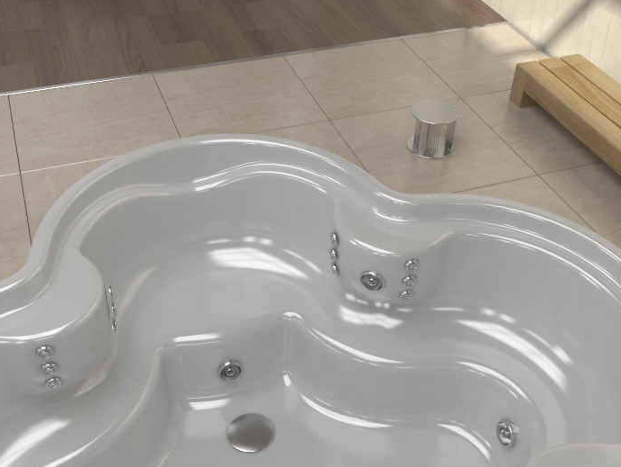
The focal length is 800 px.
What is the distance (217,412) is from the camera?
252 centimetres

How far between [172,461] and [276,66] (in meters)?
1.46

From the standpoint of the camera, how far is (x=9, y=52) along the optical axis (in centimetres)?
300

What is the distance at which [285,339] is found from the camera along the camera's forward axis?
257cm

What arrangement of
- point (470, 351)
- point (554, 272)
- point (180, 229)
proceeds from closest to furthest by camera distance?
point (554, 272) → point (470, 351) → point (180, 229)

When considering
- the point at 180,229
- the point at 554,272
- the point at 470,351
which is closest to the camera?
the point at 554,272

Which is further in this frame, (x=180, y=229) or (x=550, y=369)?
(x=180, y=229)

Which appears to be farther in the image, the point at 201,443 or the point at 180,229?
the point at 180,229

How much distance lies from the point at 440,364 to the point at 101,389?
99cm

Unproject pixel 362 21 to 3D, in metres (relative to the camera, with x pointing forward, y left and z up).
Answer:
(3.30, -0.22, 0.88)

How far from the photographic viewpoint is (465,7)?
344 cm

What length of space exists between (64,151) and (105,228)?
309mm

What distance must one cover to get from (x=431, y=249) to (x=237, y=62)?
1.17 m

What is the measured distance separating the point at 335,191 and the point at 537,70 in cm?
86

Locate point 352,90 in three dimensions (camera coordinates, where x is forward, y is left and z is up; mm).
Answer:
(2848, -151, 512)

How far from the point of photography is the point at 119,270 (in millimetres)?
2519

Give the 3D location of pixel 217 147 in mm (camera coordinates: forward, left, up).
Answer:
(2546, 298, 276)

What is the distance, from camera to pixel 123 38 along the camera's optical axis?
312 centimetres

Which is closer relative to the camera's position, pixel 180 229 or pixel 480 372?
pixel 480 372

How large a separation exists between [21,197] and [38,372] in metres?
0.56

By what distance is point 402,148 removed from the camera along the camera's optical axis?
8.41ft

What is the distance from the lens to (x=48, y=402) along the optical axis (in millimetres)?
2168

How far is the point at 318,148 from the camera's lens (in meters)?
2.52
